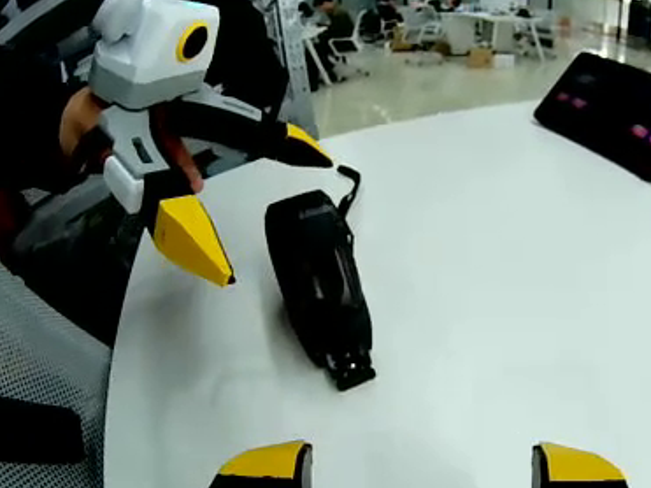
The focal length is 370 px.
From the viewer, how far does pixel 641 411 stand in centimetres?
13.1

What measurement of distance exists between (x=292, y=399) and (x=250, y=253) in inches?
6.54

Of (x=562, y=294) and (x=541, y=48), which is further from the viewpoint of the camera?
(x=541, y=48)

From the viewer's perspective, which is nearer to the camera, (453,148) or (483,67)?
(453,148)

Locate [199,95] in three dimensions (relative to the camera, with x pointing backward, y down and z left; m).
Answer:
(-0.228, -0.097, 0.090)

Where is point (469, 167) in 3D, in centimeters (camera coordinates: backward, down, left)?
(-38.0, -8.6, -15.5)

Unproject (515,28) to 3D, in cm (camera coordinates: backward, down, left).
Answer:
(-336.4, -255.1, -199.8)

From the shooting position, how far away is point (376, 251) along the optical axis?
0.301m

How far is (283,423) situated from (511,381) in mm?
132

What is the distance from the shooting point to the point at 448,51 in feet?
12.358

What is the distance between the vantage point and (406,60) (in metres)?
3.848

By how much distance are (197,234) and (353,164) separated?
309 mm

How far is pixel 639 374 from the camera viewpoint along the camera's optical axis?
0.147 metres

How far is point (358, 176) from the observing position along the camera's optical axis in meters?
0.410

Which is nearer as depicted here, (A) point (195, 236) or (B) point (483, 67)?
(A) point (195, 236)

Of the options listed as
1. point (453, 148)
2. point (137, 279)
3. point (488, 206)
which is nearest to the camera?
point (488, 206)

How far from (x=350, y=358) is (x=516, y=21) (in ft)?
14.515

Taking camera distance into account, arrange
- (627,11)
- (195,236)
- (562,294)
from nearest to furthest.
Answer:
(195,236) < (562,294) < (627,11)

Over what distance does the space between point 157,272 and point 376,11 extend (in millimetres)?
5302

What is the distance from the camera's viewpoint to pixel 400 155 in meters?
0.439

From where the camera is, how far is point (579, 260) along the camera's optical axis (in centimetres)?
22.9

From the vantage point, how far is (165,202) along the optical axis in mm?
169

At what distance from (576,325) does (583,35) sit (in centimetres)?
552.7
